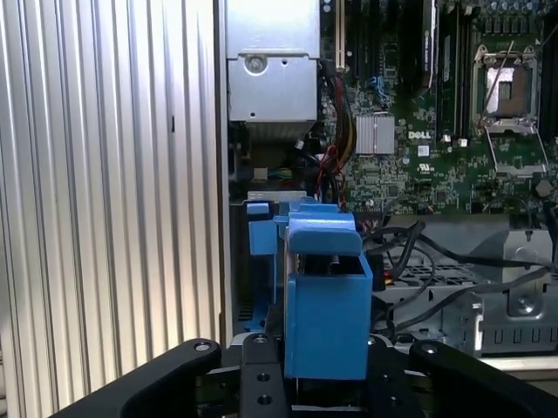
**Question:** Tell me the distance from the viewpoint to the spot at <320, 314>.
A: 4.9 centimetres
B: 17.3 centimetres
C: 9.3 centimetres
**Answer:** C

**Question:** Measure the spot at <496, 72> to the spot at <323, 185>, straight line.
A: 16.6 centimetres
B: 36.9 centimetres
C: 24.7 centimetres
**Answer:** C

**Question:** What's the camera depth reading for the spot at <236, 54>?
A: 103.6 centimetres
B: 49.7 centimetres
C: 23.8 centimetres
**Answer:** C

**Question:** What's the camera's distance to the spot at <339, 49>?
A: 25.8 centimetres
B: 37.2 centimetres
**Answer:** B

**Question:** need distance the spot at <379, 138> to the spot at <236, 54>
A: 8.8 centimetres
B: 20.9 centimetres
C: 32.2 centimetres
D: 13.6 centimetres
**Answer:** B

